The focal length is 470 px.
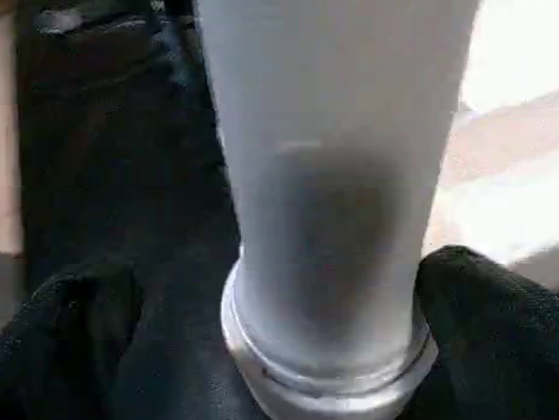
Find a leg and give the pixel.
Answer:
(335, 154)

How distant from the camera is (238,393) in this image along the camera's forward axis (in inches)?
7.31

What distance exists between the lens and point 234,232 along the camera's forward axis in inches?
9.43

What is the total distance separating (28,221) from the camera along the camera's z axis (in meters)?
0.249

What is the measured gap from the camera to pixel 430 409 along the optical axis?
0.585 feet
